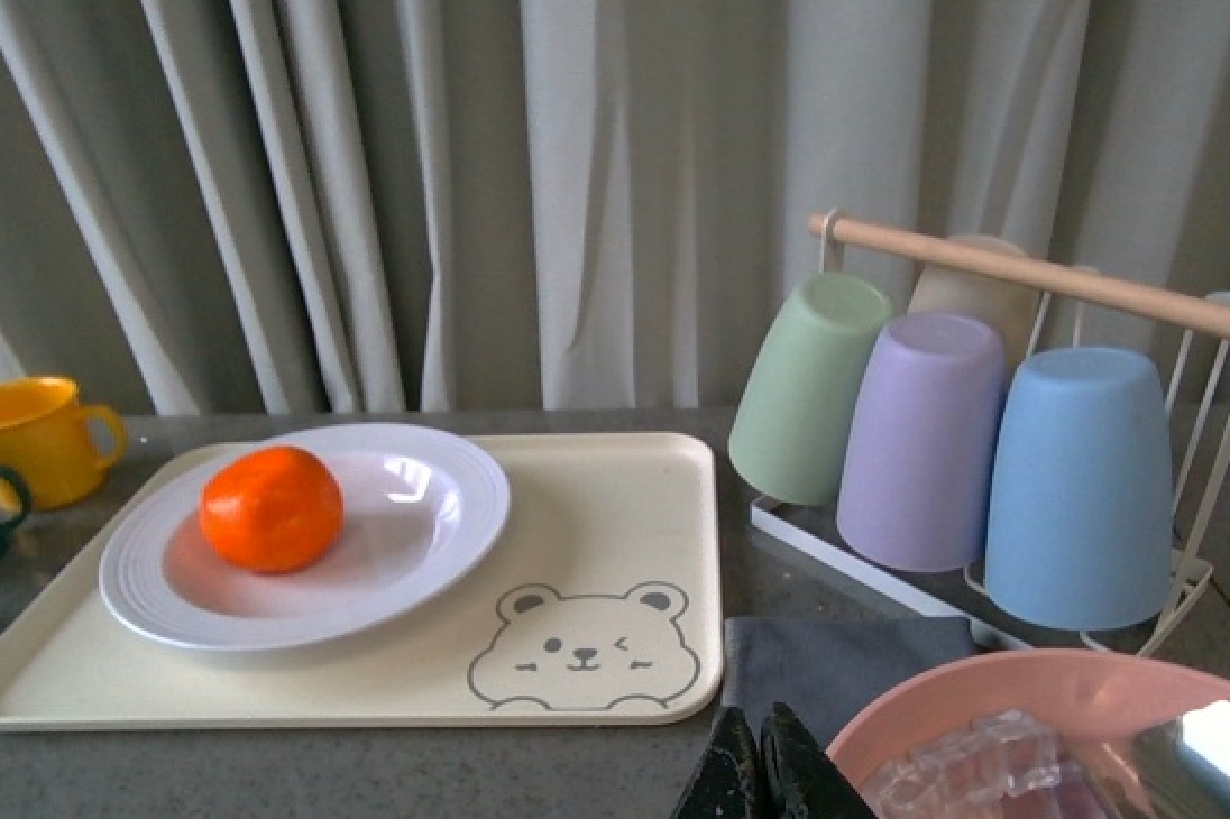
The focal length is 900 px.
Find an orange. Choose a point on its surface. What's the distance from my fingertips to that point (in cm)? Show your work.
Where the fingertips would meet: pixel (755, 732), depth ~ 10.0 cm
Orange: pixel (272, 508), depth ~ 48.6 cm
Ahead = object depth - fingertip depth = 48.6 - 10.0 = 38.6 cm
Right of the fingertips ~ -23.3 cm
Down from the fingertips ~ -3.5 cm
Total distance = sqrt(ahead**2 + right**2 + down**2) = sqrt(38.6**2 + (-23.3)**2 + (-3.5)**2) = 45.2 cm
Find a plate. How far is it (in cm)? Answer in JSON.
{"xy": [427, 497], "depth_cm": 56.6}
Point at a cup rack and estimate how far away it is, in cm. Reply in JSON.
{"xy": [1219, 317], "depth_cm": 36.8}
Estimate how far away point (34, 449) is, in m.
0.570
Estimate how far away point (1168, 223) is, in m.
0.588
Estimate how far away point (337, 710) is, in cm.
42.7
